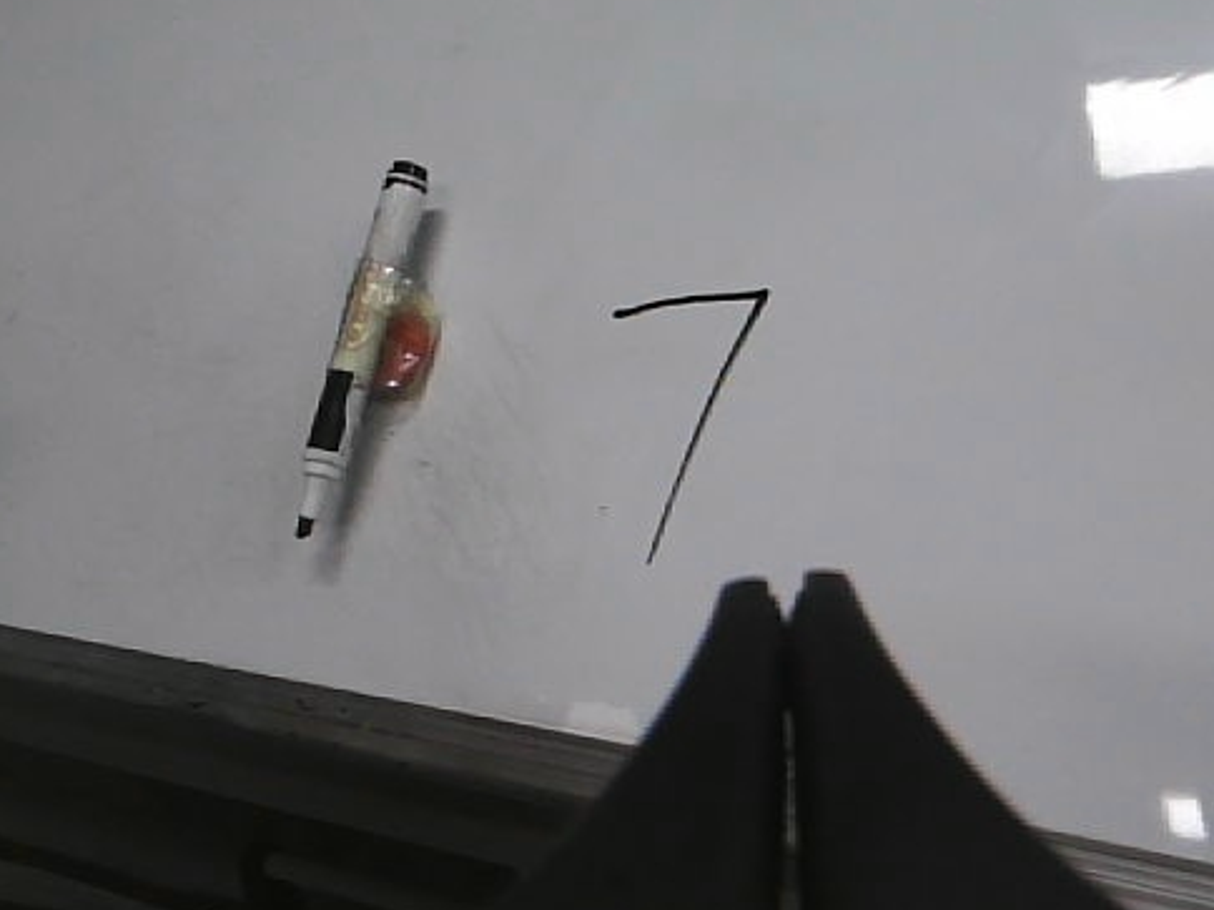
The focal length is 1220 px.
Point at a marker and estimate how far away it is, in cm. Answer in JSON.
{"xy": [377, 284], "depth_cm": 43.2}
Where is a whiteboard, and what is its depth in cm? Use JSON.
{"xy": [1185, 467], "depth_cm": 32.8}
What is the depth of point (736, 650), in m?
0.096
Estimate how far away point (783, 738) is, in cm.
8.8
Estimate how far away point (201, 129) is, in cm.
54.0
